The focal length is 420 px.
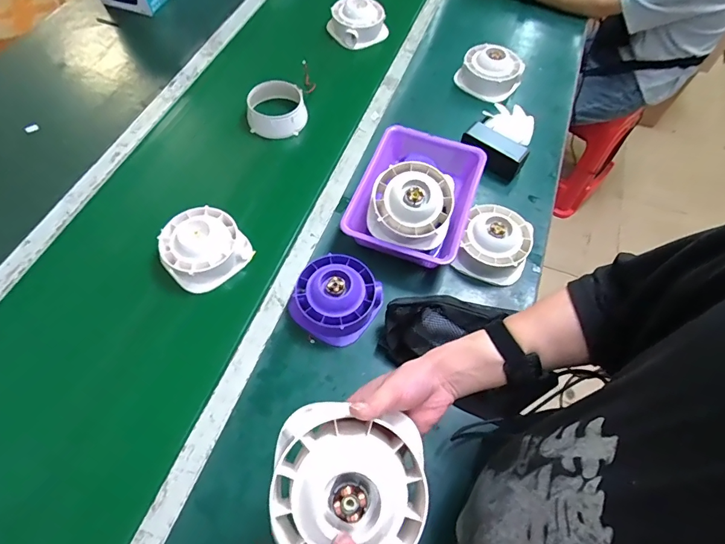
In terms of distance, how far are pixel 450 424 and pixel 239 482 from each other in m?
0.31

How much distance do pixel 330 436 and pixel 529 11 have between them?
132.7 centimetres

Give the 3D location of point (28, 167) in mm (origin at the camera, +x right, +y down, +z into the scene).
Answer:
(-687, -214, 865)

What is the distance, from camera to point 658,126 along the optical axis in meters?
1.91

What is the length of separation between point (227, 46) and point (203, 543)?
39.16 inches

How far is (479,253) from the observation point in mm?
706

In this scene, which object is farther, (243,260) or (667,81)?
(667,81)

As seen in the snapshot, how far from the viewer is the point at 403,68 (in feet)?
3.30

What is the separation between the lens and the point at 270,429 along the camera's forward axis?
0.61m

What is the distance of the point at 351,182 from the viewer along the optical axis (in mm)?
828

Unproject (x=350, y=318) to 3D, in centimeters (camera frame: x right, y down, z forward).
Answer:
(-1.9, 7.2, 65.6)

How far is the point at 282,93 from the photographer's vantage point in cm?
89.5

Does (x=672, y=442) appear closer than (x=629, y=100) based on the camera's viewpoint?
Yes

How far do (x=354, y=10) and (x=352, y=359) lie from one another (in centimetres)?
87.4

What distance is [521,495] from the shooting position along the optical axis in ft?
1.06

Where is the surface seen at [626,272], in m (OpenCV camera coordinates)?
(0.238, 0.001, 0.379)

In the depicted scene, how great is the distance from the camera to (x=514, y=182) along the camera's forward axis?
0.85 meters

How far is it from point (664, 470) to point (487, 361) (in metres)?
0.20

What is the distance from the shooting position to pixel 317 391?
0.62 meters

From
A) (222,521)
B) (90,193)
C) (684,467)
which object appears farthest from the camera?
(90,193)

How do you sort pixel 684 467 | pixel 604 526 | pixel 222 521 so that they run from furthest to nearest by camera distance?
pixel 222 521 → pixel 604 526 → pixel 684 467

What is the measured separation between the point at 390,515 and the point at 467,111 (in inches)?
33.67
